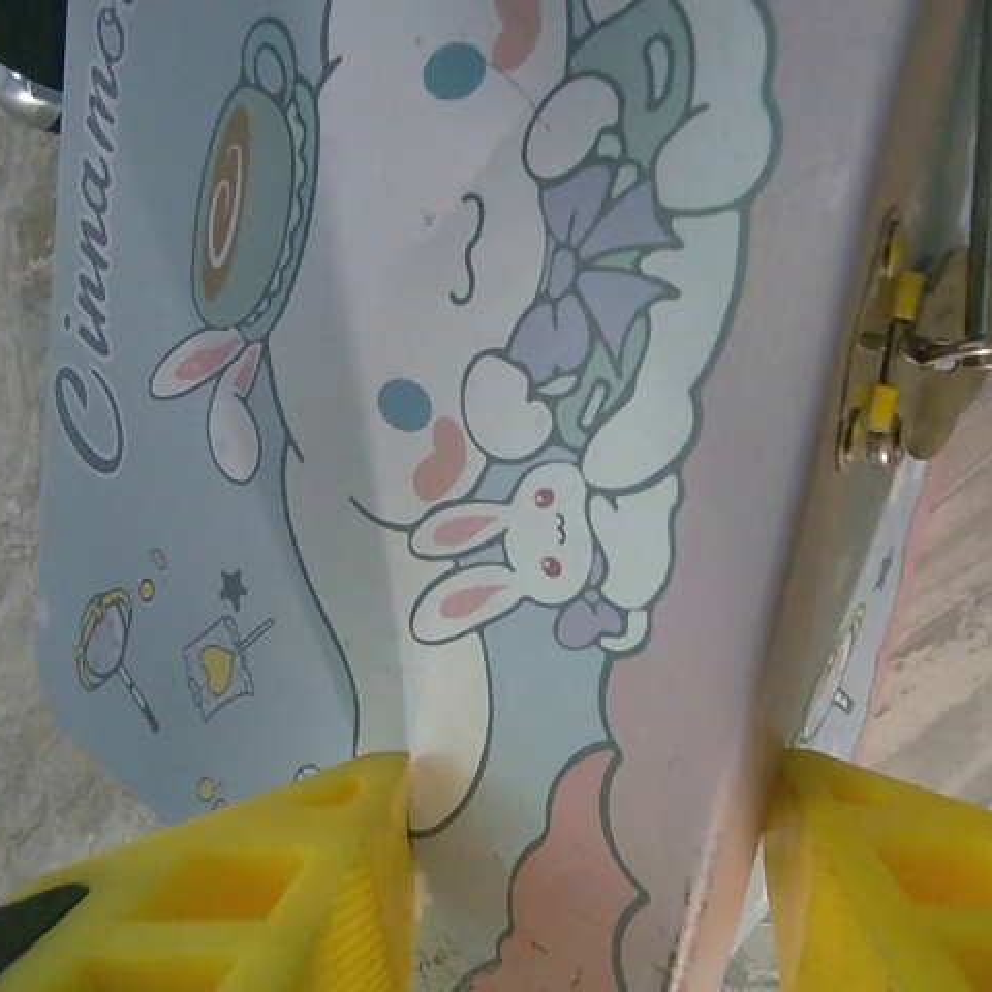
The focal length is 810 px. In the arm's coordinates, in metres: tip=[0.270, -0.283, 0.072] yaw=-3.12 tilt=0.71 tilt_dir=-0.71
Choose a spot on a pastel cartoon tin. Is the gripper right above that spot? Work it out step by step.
Pastel cartoon tin: pixel (528, 414)
Spot straight below the gripper: (580, 796)
Offset right in the picture ≈ 0.002 m
Offset up in the picture ≈ 0.043 m
Picture right, in the arm's axes = (cos(yaw), sin(yaw)) = (cos(-3.12), sin(-3.12)) = (-1.000, -0.022)
Picture up, in the arm's axes = (-sin(yaw), cos(yaw)) = (0.022, -1.000)
Move = offset right * picture right + offset up * picture up = 0.002 * (-1.000, -0.022) + 0.043 * (0.022, -1.000) = (-0.001, -0.043) m
Target = tip + move = (0.270, -0.283) + (-0.001, -0.043) = (0.269, -0.326) m
Length of the move = sqrt((-0.001)^2 + (-0.043)^2) = 0.043 m
Lined up (within 0.02 m)? 0.043 >= 0.02, so no
